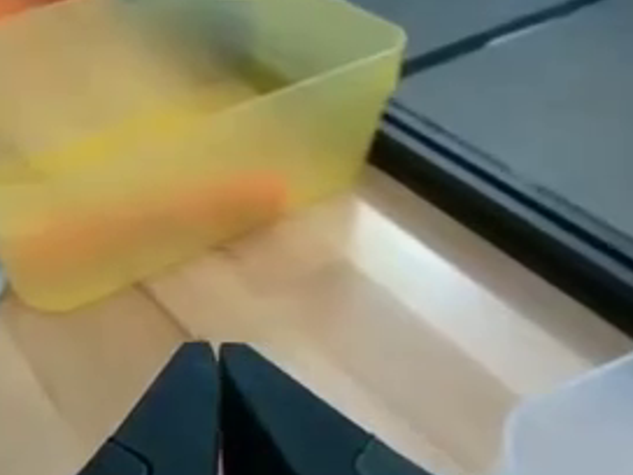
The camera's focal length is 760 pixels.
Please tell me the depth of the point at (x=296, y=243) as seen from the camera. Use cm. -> 31.9
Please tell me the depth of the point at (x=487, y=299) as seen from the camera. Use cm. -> 30.2
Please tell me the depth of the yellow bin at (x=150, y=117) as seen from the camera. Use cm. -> 38.5
